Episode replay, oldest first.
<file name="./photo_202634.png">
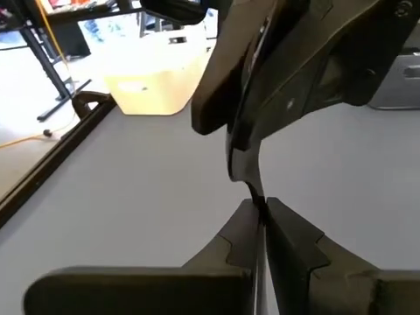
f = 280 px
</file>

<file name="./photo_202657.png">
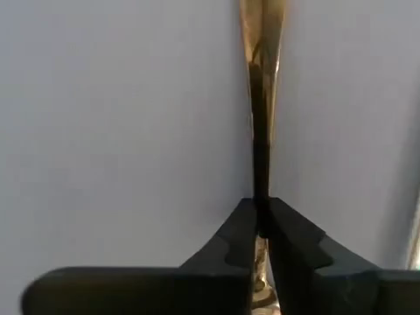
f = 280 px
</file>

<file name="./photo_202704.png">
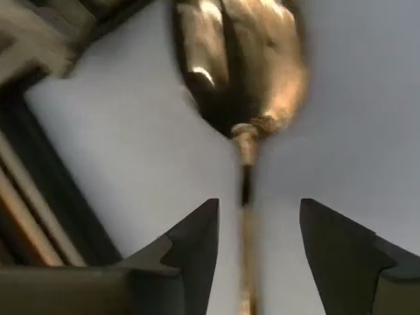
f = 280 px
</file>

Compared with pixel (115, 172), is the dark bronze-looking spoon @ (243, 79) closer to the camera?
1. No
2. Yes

2

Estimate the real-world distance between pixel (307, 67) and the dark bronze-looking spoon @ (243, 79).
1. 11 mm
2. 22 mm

2

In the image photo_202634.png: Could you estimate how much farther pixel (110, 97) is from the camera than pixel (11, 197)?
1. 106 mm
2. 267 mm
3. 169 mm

3

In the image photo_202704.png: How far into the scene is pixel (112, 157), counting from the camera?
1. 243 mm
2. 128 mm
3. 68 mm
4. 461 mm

2

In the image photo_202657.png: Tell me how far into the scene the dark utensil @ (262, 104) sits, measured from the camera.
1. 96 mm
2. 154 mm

1

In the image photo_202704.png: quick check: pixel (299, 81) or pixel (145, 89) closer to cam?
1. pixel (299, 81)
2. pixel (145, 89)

1

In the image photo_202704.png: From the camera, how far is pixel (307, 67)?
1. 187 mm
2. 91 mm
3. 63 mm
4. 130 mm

2

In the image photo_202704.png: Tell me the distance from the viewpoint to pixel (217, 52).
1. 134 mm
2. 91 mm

2

